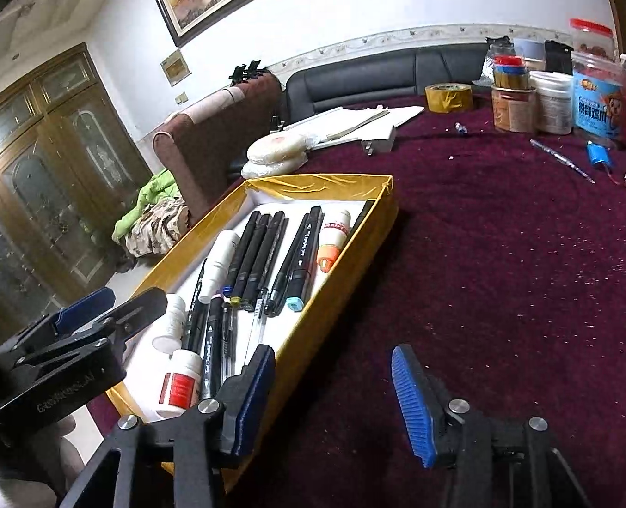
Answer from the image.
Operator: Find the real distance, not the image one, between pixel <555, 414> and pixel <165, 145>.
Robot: about 1516mm
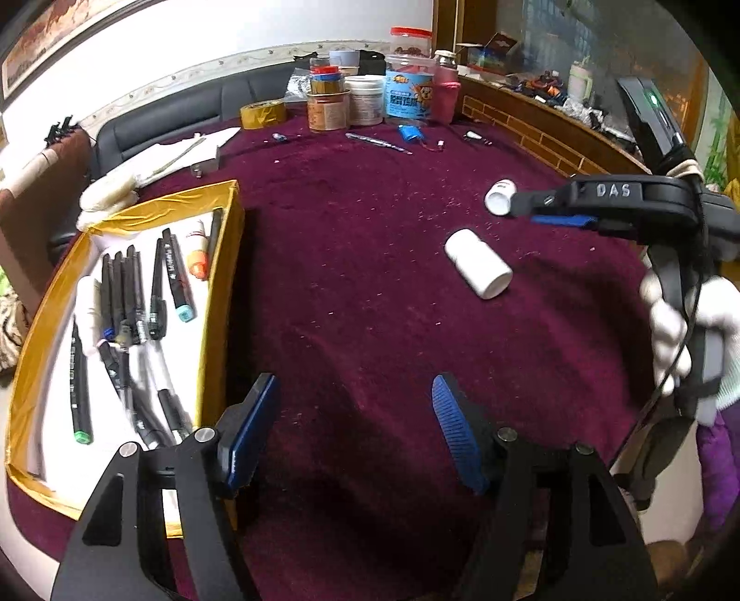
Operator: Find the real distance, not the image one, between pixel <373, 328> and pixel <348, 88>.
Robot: about 499mm
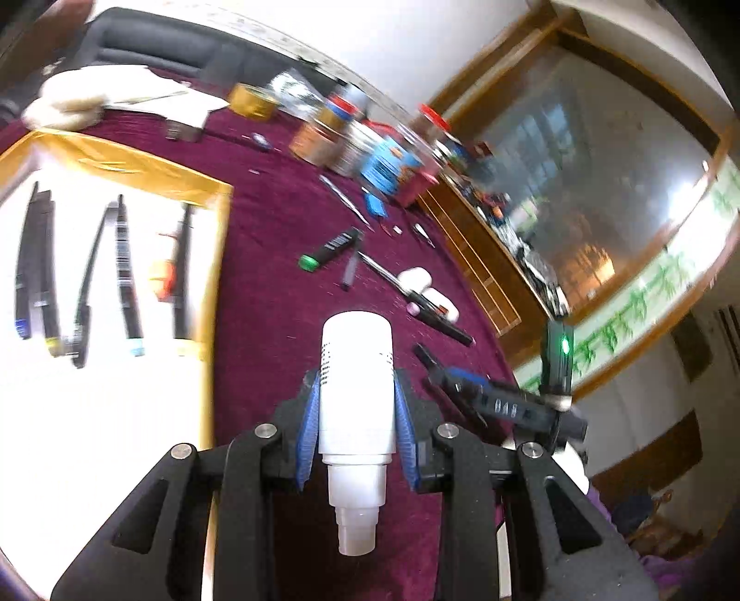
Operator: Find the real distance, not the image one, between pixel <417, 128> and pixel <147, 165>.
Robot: about 507mm
